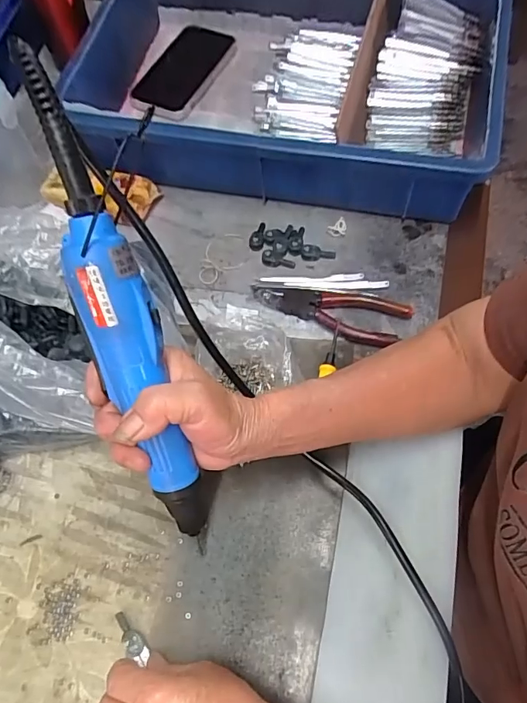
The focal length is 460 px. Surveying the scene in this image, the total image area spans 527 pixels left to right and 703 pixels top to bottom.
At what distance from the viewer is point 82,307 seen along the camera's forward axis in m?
0.26

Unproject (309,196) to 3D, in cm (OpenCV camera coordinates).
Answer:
(5.2, -14.7, 51.9)

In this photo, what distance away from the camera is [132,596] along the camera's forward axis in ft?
1.10

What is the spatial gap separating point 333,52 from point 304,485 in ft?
1.60

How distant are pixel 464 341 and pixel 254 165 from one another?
27.4 centimetres

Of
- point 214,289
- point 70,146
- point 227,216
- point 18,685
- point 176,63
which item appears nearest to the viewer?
point 70,146

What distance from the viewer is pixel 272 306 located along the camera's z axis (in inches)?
18.40

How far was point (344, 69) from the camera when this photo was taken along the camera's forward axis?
0.57 metres

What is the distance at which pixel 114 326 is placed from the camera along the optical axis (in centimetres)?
26.0

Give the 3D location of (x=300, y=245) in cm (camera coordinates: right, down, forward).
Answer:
(4.1, -9.5, 49.4)

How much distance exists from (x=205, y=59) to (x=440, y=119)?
306 millimetres

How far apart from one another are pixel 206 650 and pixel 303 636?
0.244 feet

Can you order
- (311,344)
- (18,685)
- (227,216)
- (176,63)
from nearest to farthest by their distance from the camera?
(18,685), (311,344), (227,216), (176,63)

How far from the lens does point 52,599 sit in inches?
13.26

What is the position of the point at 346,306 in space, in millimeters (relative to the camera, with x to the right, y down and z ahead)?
(83, -35, 458)

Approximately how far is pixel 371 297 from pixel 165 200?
0.25 metres

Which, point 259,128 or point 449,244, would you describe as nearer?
point 449,244

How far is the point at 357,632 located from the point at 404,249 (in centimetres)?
36.4

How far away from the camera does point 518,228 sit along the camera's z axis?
48.58 inches

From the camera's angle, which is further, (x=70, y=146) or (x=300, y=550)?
(x=300, y=550)

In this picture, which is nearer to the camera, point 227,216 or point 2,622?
point 2,622

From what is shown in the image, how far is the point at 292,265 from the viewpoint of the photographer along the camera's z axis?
49.2 cm

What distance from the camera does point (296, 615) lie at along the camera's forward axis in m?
0.32
